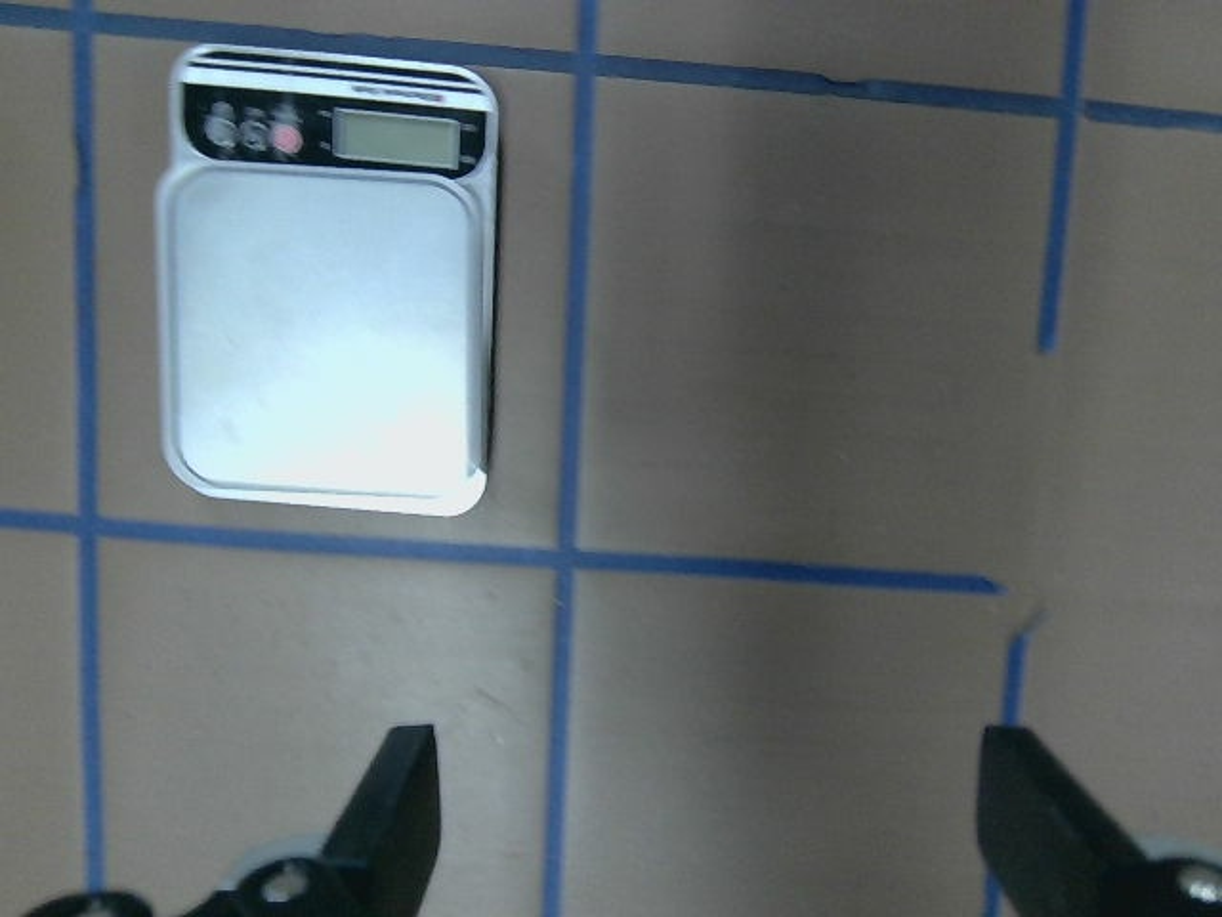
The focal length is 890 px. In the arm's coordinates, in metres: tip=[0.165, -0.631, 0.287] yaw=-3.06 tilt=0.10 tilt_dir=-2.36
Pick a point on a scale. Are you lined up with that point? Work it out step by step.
Scale: pixel (329, 190)
Going straight down, the gripper lands at: (616, 450)
Offset right in the image ≈ -0.132 m
Offset up in the image ≈ 0.126 m
Image right, in the arm's axes = (cos(yaw), sin(yaw)) = (cos(-3.06), sin(-3.06)) = (-0.997, -0.082)
Image up, in the arm's axes = (-sin(yaw), cos(yaw)) = (0.082, -0.997)
Move = offset right * image right + offset up * image up = -0.132 * (-0.997, -0.082) + 0.126 * (0.082, -0.997) = (0.142, -0.115) m
New position = tip + move = (0.165, -0.631) + (0.142, -0.115) = (0.307, -0.746) m
Length of the move = sqrt(0.142^2 + (-0.115)^2) = 0.183 m
Lined up (within 0.02 m)? 0.183 >= 0.02, so no
